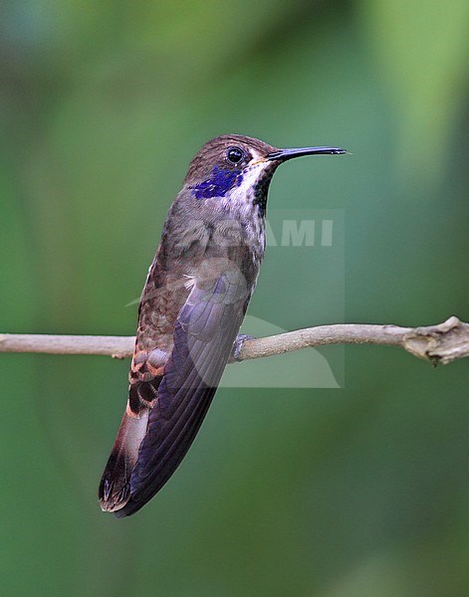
direct distance the hummingbird at pixel [191, 313]–point [237, 307]	1.2cm
depth reading for the hummingbird at pixel [191, 313]	29.7cm
measured depth of point [329, 292]	31.8cm
3D distance between point [173, 323] and point [453, 232]	7.9cm
